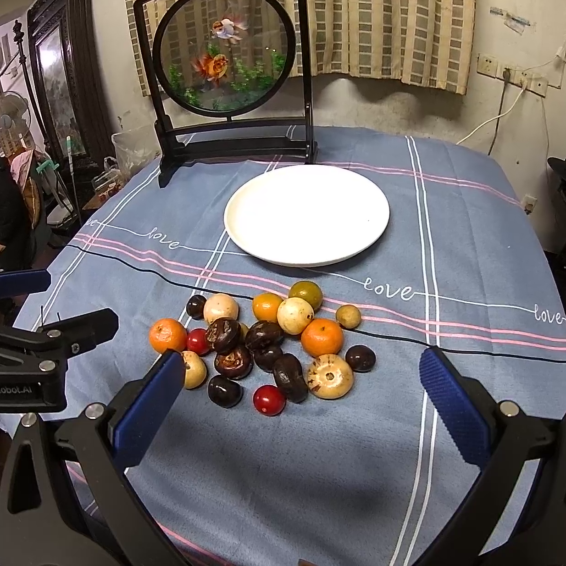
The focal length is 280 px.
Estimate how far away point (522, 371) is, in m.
0.243
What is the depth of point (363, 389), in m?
0.269
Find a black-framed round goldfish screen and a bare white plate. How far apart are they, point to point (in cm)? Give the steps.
Black-framed round goldfish screen: pixel (225, 57), depth ≈ 41.8 cm
Bare white plate: pixel (306, 214), depth ≈ 45.8 cm
Offset across the image ≈ 35.7 cm
Depth offset = 45.8 - 41.8 = 4.0 cm
Straight-line distance = √(offset across the image² + depth offset²) = √(35.7² + 4.0²) = 35.9 cm
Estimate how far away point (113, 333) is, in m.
0.131
